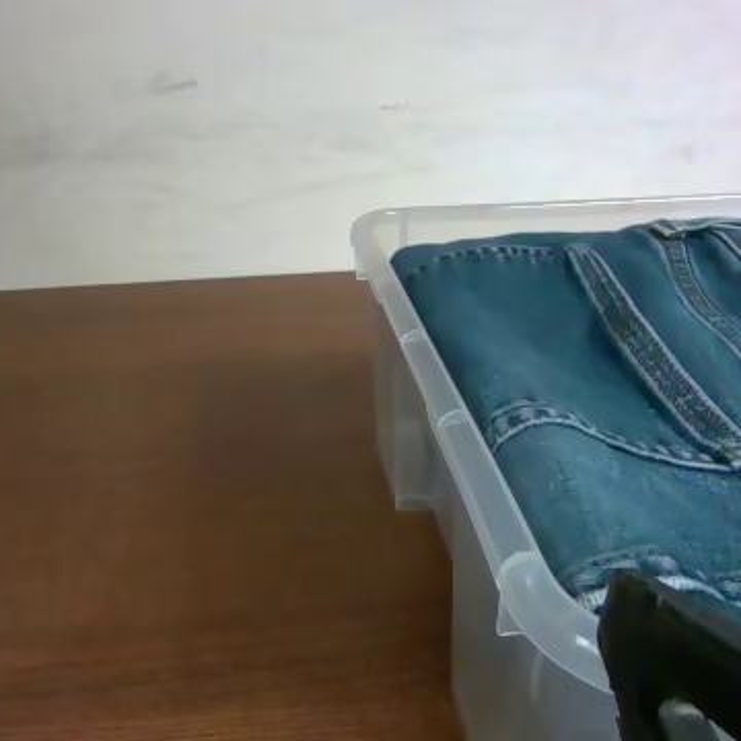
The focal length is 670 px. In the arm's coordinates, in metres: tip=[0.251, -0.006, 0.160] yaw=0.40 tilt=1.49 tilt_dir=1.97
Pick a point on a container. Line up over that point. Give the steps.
Container: at (507, 579)
Spot straight below the gripper: below the image
Gap right in the image ≈ 0.051 m
Gap up in the image ≈ 0.040 m
Image right, in the arm's axes = (cos(yaw), sin(yaw)) = (cos(0.40), sin(0.40)) = (0.921, 0.389)
Image up, in the arm's axes = (-sin(yaw), cos(yaw)) = (-0.389, 0.921)
Move = gap right × image right + gap up × image up = 0.051 × (0.921, 0.389) + 0.040 × (-0.389, 0.921) = (0.031, 0.057) m
New position = tip + move = (0.251, -0.006) + (0.031, 0.057) = (0.282, 0.051) m
Distance to move = √(0.031² + 0.057²) = 0.065 m
Lined up before moving (within 0.02 m)? 0.065 ≥ 0.02, so no
